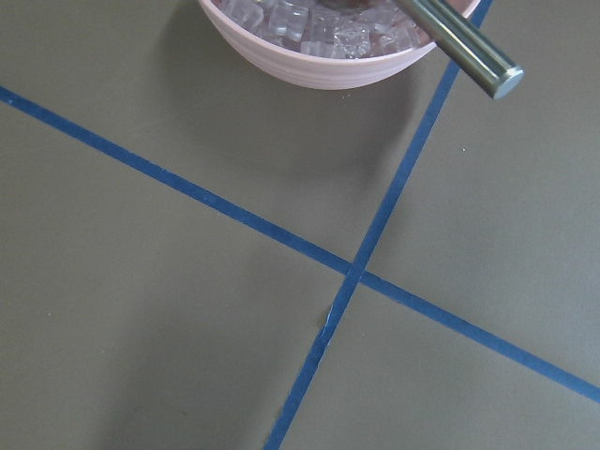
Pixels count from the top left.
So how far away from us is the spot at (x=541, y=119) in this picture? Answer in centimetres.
It's 34.3 centimetres away.
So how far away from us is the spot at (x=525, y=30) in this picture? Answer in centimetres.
It's 35.6 centimetres away.
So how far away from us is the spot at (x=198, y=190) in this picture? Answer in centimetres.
It's 31.9 centimetres away.
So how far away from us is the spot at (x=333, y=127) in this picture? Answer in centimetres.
It's 33.3 centimetres away.
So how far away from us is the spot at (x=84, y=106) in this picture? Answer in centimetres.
It's 32.5 centimetres away.
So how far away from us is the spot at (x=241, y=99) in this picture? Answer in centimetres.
It's 33.2 centimetres away.
